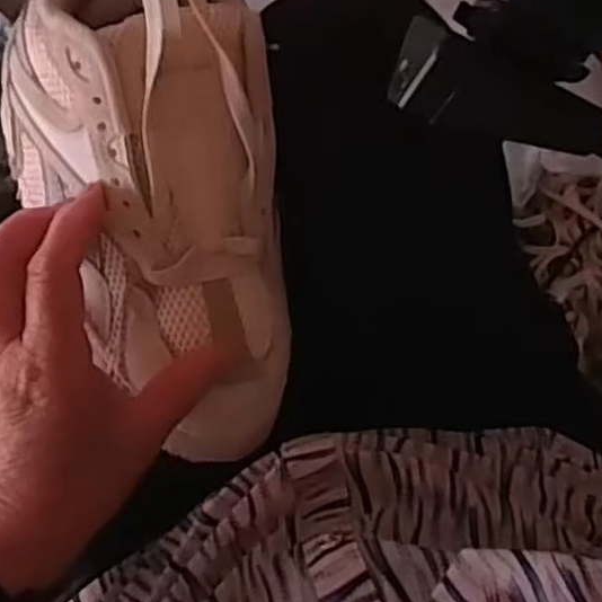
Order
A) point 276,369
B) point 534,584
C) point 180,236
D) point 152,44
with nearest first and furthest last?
point 534,584, point 152,44, point 180,236, point 276,369

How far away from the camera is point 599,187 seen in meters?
0.76

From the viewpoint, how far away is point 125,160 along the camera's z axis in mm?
340

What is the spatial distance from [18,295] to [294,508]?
0.16 metres

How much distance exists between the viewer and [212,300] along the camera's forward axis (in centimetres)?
36.2

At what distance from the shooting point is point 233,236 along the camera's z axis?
36.7cm

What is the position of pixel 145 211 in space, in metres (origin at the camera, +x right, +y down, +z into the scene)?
(-0.068, -0.039, 0.348)

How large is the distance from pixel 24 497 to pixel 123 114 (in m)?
0.16

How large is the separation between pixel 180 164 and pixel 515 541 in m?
0.23

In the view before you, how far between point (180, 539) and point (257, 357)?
0.10 m

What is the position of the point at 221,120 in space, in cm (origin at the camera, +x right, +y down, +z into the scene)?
(-3.5, -8.0, 35.1)

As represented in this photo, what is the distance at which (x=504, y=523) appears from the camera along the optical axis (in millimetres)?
363

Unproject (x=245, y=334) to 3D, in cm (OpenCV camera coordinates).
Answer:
(-2.6, 1.5, 37.0)

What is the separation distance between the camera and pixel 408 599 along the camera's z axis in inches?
12.56

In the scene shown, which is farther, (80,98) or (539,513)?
(539,513)

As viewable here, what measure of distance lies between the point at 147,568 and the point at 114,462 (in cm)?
8.3

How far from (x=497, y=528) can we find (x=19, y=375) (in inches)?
8.63

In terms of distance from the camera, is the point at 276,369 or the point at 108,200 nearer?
the point at 108,200

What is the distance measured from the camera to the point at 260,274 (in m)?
0.39

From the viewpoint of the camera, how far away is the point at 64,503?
12.70 inches

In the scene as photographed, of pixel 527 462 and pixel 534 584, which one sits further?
pixel 527 462

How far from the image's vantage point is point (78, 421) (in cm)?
32.3

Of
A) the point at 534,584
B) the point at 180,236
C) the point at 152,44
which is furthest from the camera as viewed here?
the point at 180,236
